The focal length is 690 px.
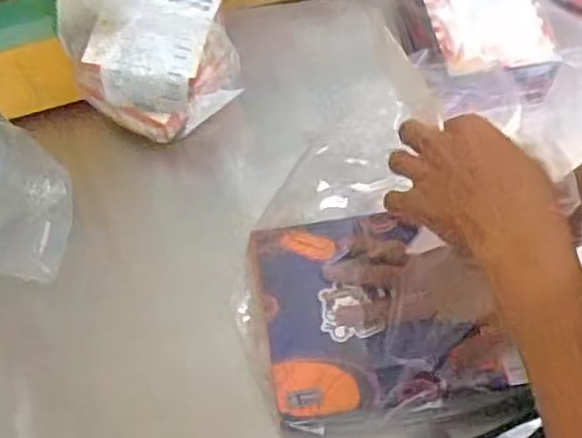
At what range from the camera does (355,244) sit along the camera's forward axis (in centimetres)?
59.9

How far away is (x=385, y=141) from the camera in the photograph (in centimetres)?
64.4

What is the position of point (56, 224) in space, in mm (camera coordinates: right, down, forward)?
(-218, 5, 643)

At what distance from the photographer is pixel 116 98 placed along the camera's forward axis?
0.673 m

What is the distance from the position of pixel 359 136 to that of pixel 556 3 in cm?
31.7

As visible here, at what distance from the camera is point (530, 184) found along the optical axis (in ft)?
1.369

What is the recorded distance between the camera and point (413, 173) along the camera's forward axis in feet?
1.525

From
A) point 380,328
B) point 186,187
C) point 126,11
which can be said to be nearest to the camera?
point 380,328

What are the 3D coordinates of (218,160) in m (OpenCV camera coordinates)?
(-0.077, -0.061, 0.732)

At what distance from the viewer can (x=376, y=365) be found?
1.787 ft

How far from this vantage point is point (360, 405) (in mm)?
532

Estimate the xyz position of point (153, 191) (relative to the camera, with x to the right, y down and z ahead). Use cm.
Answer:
(-14.7, -2.9, 74.3)

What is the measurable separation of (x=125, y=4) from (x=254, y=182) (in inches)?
8.10

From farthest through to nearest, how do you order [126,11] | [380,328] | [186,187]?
[186,187]
[126,11]
[380,328]

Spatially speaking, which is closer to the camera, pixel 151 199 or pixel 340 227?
pixel 340 227

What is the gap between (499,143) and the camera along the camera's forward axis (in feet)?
1.483

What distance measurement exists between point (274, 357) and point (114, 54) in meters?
0.321

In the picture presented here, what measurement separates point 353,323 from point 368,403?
68 mm

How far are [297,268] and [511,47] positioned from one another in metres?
0.313

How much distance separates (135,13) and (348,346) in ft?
1.217

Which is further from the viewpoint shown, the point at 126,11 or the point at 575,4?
the point at 575,4

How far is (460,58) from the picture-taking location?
0.687 meters

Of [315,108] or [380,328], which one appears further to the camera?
[315,108]
